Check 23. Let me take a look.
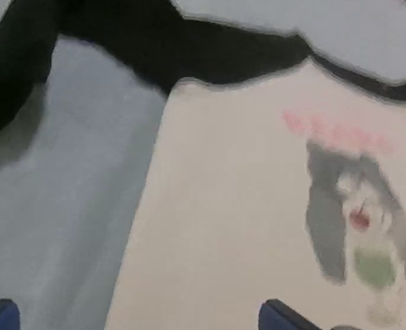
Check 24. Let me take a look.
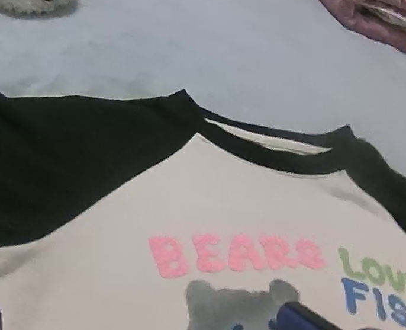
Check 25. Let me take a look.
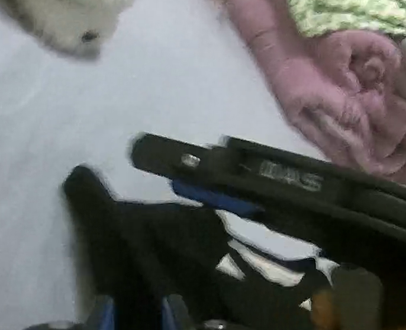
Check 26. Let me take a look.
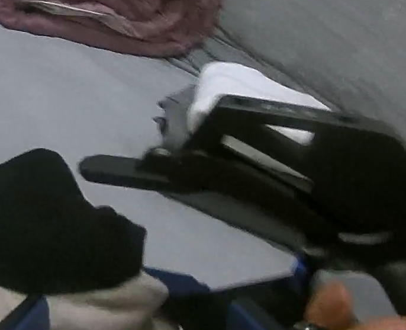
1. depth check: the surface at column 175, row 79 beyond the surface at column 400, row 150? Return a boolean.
true
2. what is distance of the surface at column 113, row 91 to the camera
25 inches
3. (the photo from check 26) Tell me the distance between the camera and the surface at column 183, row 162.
7 inches
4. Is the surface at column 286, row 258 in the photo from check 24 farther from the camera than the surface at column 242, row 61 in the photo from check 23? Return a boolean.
false
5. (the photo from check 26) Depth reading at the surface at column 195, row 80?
36 inches
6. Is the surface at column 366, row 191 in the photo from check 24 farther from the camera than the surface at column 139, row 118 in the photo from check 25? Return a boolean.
false
